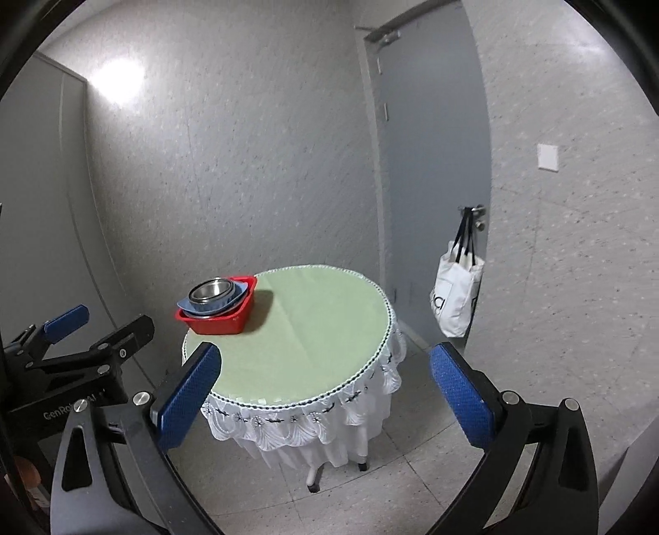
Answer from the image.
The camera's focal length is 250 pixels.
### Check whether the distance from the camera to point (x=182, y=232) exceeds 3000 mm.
No

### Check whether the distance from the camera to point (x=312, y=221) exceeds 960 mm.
Yes

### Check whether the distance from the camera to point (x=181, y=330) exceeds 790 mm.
Yes

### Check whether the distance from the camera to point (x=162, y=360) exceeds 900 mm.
Yes

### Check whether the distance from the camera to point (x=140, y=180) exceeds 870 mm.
Yes

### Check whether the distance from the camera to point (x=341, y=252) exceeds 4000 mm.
No

